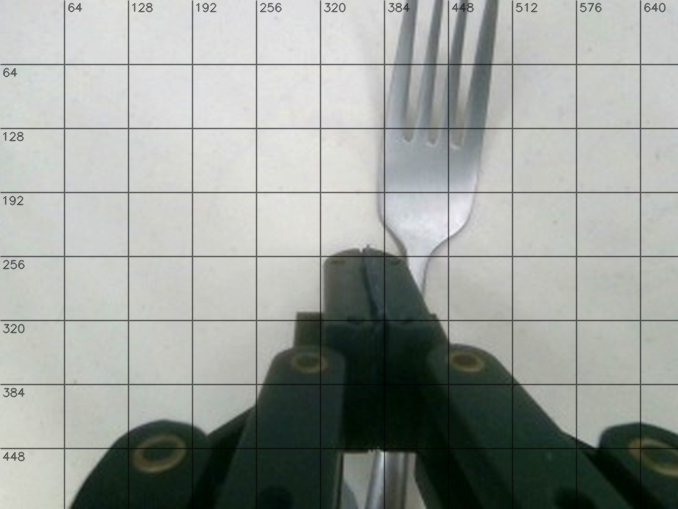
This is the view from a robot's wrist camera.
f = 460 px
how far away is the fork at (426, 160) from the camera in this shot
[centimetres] 11.7 cm.
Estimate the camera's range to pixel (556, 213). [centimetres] 11.2 cm.
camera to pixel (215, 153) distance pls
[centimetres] 12.4 cm.
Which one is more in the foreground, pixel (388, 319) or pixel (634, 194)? Pixel (388, 319).
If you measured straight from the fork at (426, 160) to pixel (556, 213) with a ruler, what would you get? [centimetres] 3.3 cm.
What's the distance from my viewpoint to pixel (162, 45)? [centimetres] 13.0 cm.
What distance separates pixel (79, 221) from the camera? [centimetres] 12.6 cm.
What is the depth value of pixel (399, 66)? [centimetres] 12.0 cm.
